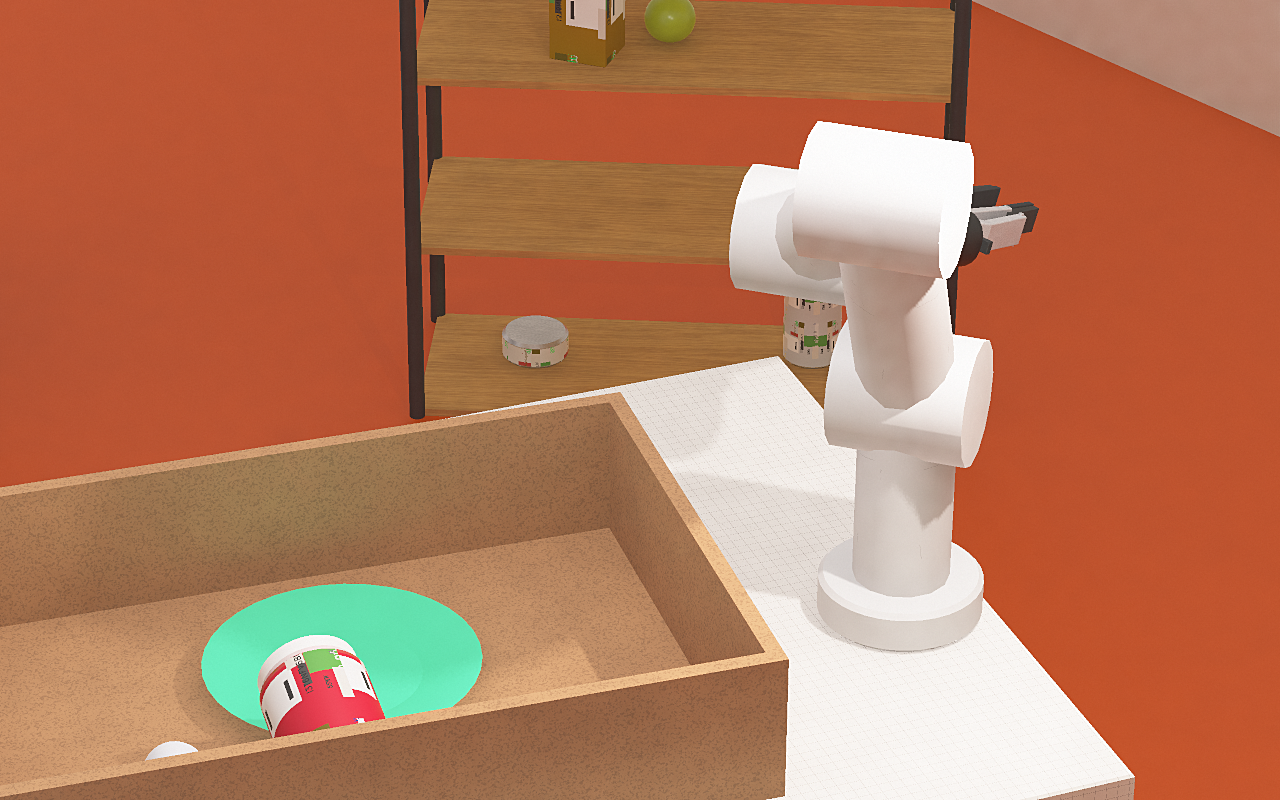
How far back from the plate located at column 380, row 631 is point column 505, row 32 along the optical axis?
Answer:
1.84 m
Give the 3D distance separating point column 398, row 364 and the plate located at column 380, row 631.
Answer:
2.09 m
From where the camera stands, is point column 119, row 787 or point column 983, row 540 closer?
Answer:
point column 119, row 787
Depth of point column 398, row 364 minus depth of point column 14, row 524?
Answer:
2.11 m
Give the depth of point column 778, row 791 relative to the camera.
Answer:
2.96 m
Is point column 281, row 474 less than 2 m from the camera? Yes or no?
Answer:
no
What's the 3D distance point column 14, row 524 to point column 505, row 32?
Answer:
1.98 m
